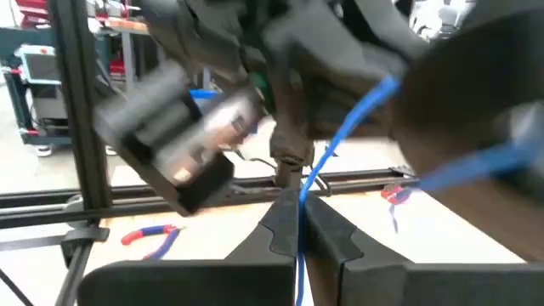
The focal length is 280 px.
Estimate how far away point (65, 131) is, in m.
2.037
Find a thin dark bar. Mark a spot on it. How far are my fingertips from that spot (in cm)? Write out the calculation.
Where the fingertips would meet: at (299, 201), depth ≈ 10.9 cm
Thin dark bar: at (72, 37), depth ≈ 34.3 cm
Ahead = object depth - fingertip depth = 34.3 - 10.9 = 23.4 cm
Right of the fingertips ≈ -26.3 cm
Down from the fingertips ≈ -16.6 cm
Total distance = √(ahead² + right² + down²) = √(23.4² + (-26.3)² + (-16.6)²) = 38.9 cm
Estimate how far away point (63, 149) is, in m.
2.096
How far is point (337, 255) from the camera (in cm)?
6.2
